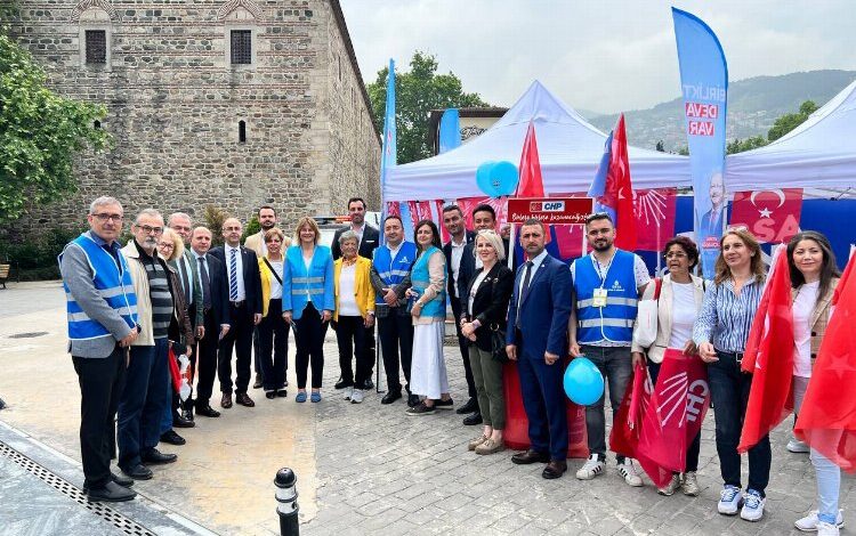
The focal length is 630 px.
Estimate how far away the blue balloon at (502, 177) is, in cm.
603.1
